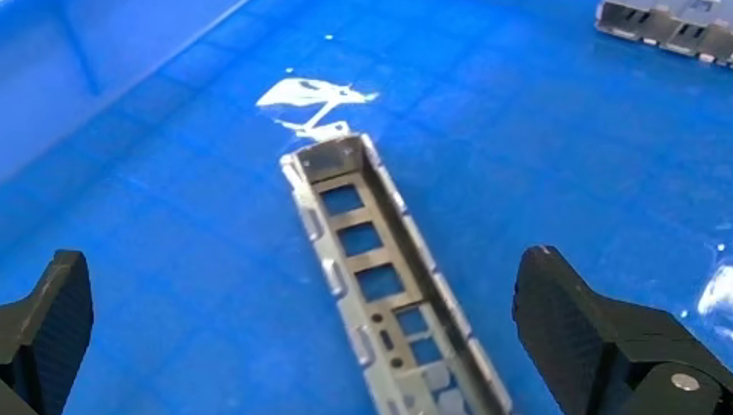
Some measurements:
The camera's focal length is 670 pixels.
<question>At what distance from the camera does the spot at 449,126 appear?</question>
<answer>28.4cm</answer>
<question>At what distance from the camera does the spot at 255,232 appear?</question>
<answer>25.1cm</answer>
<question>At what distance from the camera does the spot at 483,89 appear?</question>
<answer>29.8cm</answer>
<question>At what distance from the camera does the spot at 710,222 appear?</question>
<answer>24.8cm</answer>
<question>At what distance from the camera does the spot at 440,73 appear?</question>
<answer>30.6cm</answer>
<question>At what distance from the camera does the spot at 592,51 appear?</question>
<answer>31.0cm</answer>
